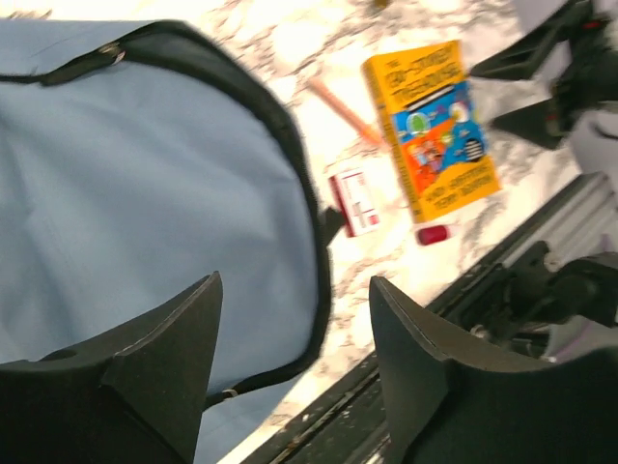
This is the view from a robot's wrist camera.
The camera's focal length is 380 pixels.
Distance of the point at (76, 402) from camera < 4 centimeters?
No.

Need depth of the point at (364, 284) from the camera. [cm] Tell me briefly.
From the lens, the point at (364, 284) is about 41.6 centimeters away.

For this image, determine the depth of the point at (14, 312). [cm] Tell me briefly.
The range from the camera to the point at (14, 312) is 24.1 centimeters.

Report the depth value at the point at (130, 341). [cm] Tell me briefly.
The camera sees the point at (130, 341) at a depth of 8.3 centimeters.

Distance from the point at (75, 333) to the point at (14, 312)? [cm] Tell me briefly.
Measured in 3D, the distance from the point at (14, 312) to the point at (75, 333) is 4.1 centimeters.

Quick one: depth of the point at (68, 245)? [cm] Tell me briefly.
The point at (68, 245) is at a depth of 27.3 centimeters.

